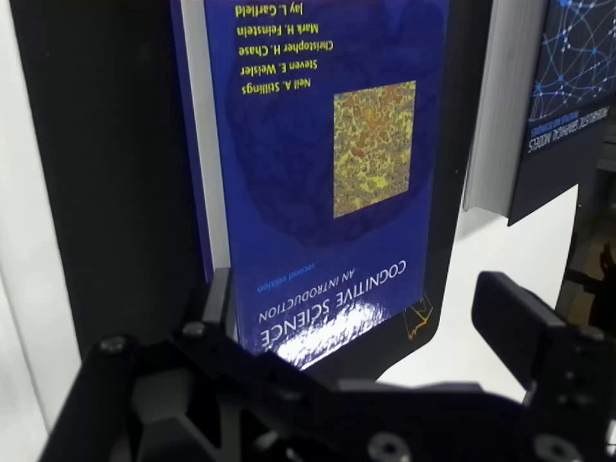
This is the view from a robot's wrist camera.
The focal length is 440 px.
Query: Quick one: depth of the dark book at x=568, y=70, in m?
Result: 0.418 m
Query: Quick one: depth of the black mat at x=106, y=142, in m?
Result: 0.206 m
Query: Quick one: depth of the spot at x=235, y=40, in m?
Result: 0.195 m
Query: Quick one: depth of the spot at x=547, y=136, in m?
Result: 0.434 m
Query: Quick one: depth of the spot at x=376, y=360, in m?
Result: 0.427 m
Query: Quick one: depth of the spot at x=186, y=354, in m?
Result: 0.103 m
